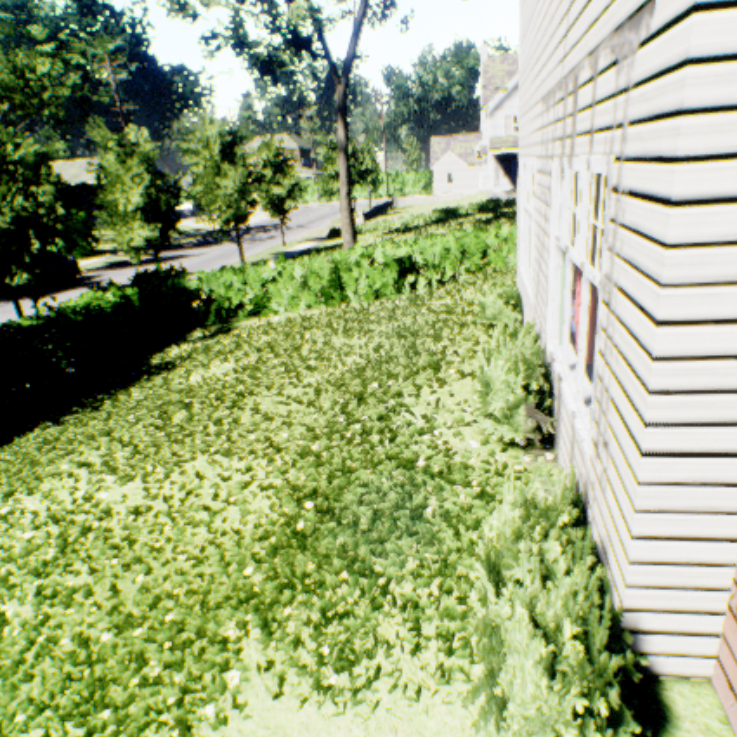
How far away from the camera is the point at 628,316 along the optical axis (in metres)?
2.92

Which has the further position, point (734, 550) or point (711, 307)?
point (734, 550)

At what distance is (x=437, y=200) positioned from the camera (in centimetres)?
6554

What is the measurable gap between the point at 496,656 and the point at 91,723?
3016 millimetres

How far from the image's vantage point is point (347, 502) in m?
5.02

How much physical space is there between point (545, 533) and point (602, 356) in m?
1.28

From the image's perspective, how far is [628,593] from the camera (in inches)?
116

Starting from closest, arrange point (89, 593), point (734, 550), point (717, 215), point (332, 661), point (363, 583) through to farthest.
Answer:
point (717, 215) → point (734, 550) → point (332, 661) → point (363, 583) → point (89, 593)

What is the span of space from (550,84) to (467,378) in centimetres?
375

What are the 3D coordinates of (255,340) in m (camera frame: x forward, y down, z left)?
(14.33, -0.64, 2.81)

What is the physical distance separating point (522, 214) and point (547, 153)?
439 cm

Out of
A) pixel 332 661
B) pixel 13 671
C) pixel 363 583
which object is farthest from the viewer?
pixel 13 671

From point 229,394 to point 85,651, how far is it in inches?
244

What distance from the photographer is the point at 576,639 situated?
287cm

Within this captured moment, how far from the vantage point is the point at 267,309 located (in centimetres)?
1690

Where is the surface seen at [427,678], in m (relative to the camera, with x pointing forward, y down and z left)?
(3.65, 2.15, -0.41)

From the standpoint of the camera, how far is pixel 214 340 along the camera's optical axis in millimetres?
15310

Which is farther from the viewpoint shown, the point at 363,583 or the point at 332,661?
the point at 363,583

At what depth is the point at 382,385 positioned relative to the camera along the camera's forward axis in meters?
7.82

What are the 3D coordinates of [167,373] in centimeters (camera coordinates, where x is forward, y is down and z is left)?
(1298, 18, 456)

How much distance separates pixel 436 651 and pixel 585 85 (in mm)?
4150

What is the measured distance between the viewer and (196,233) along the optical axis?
52270 millimetres

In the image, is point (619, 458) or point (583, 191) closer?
point (619, 458)
